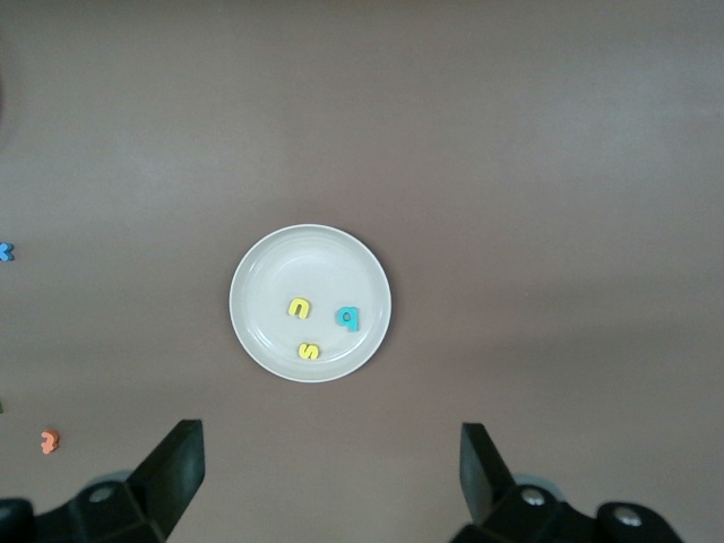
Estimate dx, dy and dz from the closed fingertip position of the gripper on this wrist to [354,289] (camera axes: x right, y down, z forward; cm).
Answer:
(-0.2, -4.0, 39.1)

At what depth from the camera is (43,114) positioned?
0.54 m

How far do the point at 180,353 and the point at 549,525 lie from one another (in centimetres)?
56.3

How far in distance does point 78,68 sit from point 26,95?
74 mm

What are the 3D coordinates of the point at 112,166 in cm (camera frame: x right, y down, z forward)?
(-31.6, -13.4, 54.5)

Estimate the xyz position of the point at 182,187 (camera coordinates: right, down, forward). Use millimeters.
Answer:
(-228, -108, 547)

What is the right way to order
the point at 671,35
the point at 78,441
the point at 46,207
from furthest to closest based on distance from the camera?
the point at 78,441 → the point at 46,207 → the point at 671,35

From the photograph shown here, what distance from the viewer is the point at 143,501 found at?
0.367ft

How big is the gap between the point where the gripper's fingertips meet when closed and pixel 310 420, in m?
0.45

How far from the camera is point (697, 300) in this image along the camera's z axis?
55.8 centimetres

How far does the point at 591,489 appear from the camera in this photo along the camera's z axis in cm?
59.6

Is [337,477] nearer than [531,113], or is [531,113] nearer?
[531,113]

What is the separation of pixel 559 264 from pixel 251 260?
1.271 ft

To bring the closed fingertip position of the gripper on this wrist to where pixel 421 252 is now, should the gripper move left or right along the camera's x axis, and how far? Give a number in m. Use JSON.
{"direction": "right", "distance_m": 0.082}

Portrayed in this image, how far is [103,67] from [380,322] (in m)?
0.46

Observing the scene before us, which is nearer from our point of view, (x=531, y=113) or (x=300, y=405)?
(x=531, y=113)

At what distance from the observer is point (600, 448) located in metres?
0.59

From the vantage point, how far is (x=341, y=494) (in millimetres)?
603

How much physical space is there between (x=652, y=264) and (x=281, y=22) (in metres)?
0.55

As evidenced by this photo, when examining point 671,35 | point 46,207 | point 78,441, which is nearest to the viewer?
point 671,35

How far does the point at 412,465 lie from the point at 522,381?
18.7cm

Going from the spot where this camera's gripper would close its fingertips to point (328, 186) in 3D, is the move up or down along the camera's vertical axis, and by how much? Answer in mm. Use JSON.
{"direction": "up", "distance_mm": 168}

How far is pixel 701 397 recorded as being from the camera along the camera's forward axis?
1.884 feet

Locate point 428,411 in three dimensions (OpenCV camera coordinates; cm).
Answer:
(8.5, 18.4, 58.4)

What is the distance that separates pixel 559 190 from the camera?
541 millimetres

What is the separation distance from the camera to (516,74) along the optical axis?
0.52 meters
